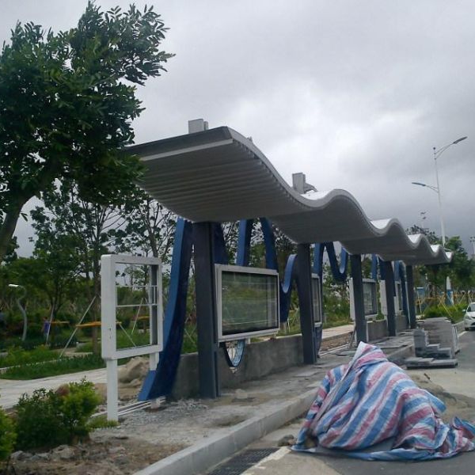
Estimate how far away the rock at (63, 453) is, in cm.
598.0
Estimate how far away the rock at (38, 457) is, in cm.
588.7
